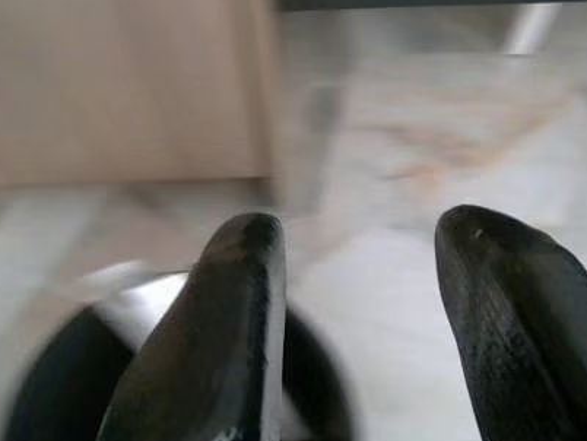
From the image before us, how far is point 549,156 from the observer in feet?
2.866

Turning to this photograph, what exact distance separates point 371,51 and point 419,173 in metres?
0.227

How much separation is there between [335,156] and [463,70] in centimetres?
25.5

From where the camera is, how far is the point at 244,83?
57.2cm

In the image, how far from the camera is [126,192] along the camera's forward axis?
0.888 metres

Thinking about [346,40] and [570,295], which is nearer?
[570,295]

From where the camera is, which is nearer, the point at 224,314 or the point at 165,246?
the point at 224,314

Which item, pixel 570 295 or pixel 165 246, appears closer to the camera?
pixel 570 295

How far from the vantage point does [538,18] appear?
0.843 m

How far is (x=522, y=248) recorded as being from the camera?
76 millimetres

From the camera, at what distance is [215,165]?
0.757 m

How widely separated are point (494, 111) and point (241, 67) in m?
0.505

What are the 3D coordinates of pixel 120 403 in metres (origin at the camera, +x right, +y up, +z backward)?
(-0.018, -0.019, -0.061)

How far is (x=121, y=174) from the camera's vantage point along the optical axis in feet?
2.555

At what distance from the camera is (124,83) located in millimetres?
572

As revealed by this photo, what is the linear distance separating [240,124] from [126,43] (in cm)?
17.0

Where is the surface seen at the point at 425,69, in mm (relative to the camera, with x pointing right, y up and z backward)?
(211, 241, -937)
